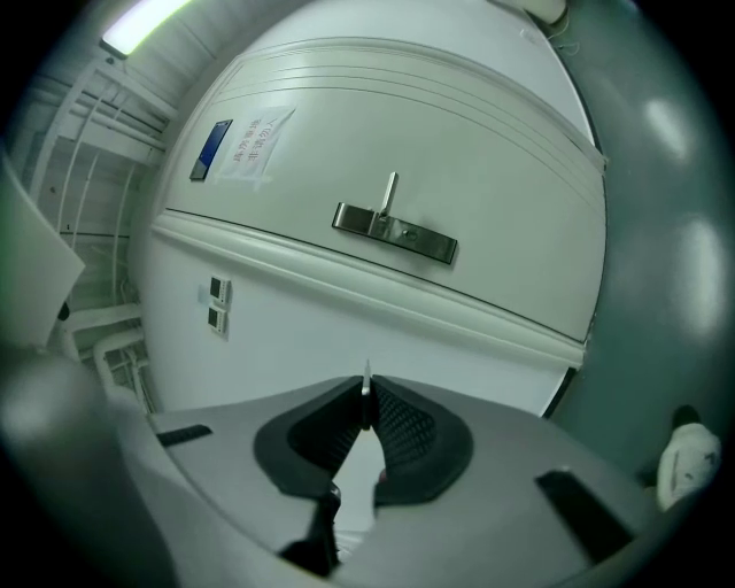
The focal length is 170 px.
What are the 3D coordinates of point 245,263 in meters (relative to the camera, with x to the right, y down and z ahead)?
(-0.359, -0.084, 0.440)

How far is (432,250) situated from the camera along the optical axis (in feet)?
1.400

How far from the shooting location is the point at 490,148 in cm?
38.0

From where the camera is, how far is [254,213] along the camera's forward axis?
447mm

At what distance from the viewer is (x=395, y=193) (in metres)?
0.419

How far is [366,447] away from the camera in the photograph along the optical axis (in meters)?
0.508

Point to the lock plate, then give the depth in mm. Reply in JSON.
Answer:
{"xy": [396, 233], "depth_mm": 424}

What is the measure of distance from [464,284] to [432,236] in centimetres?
15.9

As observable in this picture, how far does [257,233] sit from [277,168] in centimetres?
21.1

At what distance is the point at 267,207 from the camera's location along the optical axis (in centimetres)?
44.3

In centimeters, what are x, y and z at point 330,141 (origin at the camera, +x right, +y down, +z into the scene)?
(-11.3, -44.3, 41.0)

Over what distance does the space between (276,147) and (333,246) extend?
394 mm

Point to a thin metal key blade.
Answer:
[365, 380]

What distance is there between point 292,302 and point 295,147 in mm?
475

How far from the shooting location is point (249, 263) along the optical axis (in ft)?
1.440

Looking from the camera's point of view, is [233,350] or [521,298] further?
[233,350]

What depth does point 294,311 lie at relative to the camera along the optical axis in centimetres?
47.6
